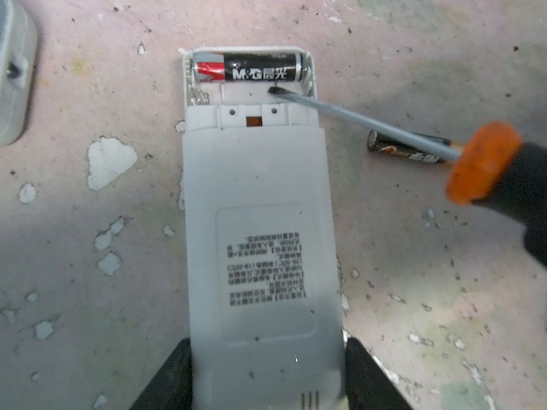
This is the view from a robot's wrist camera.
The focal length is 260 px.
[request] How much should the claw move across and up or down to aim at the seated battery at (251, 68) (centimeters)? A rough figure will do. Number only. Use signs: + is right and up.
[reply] (-1, 8)
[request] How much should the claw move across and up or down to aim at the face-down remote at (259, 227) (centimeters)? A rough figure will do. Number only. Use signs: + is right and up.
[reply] (0, 4)
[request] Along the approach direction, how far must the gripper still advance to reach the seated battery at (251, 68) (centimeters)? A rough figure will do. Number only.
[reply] 5
